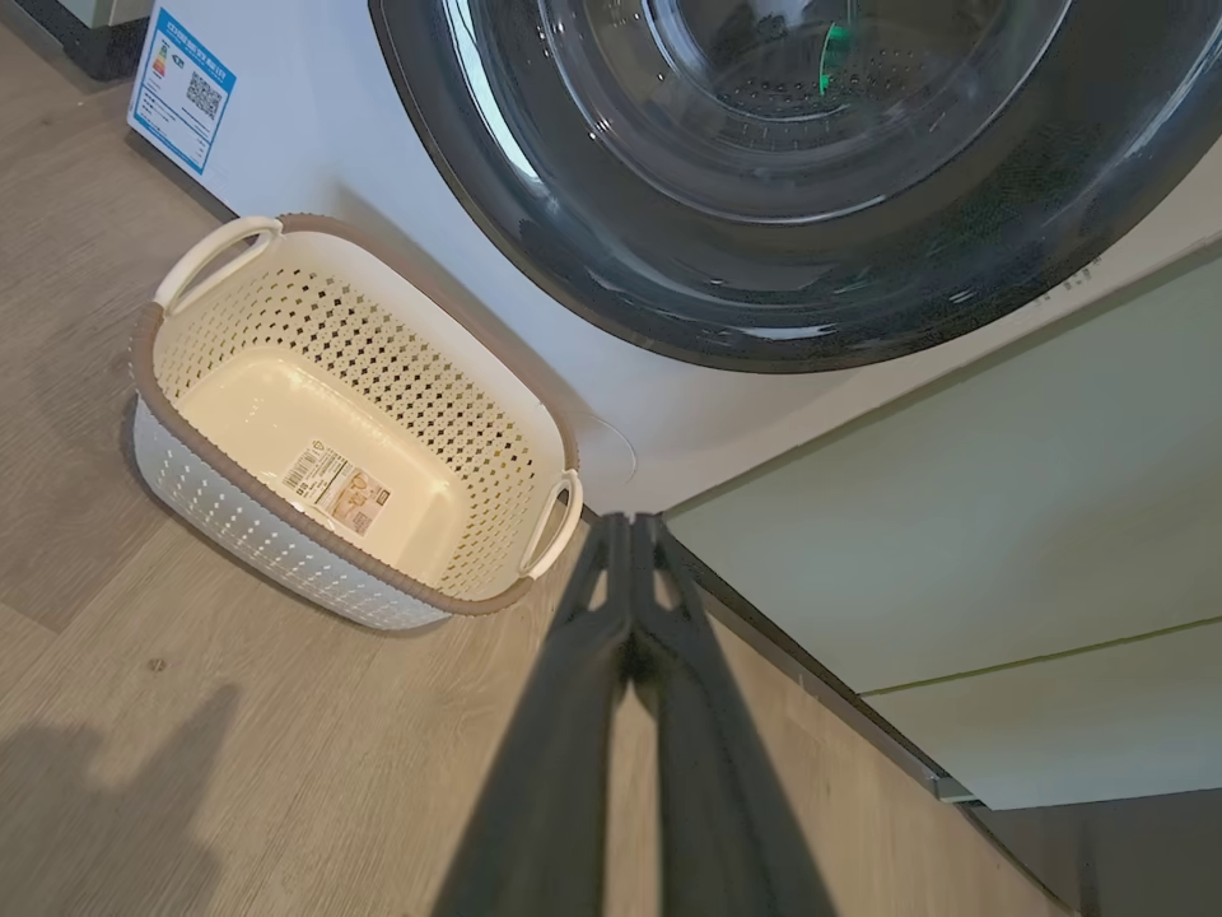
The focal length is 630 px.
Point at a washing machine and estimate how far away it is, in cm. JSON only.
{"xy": [756, 201], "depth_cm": 42.2}
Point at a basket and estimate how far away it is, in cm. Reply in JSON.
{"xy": [349, 443], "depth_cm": 56.2}
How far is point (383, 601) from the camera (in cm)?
42.5
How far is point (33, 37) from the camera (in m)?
0.521
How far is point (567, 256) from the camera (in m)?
0.442
